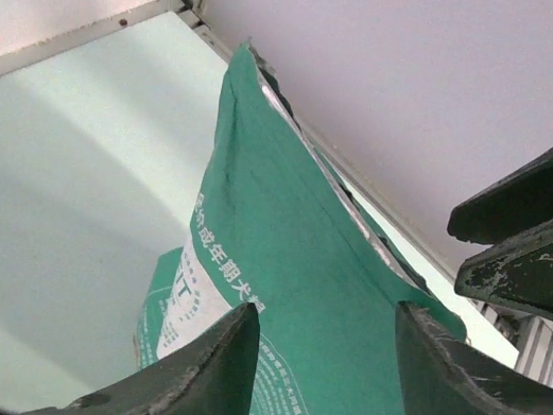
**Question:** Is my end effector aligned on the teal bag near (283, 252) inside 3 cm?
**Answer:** Yes.

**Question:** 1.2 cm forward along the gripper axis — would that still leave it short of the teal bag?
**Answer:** Yes.

